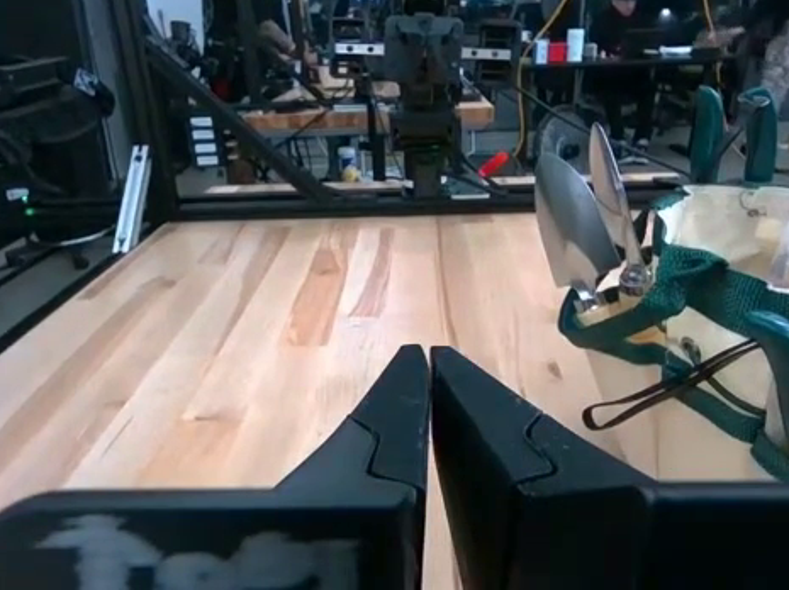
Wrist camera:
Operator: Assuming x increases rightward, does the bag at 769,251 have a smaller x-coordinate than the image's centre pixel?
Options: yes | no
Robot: no
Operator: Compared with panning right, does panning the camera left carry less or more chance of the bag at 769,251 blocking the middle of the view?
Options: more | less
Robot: less
